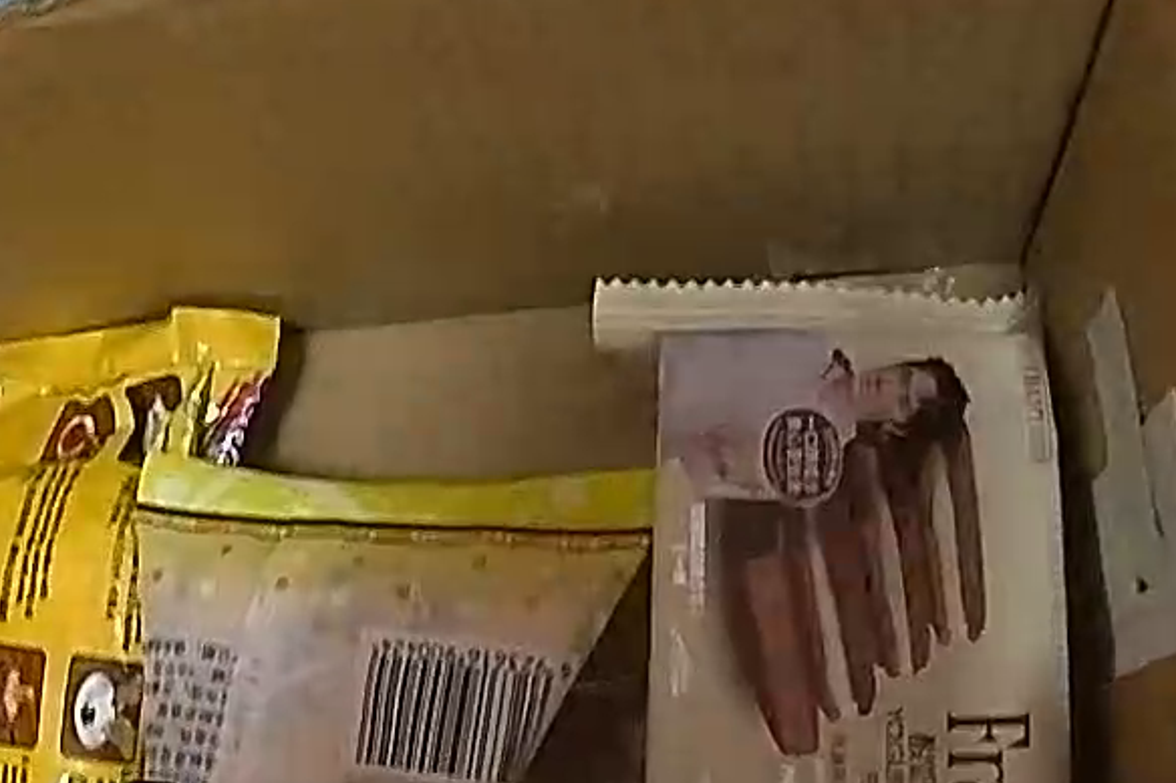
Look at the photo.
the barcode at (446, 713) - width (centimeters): 2.6
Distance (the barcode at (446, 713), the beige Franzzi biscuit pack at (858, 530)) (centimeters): 6.3
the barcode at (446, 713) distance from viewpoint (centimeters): 17.0
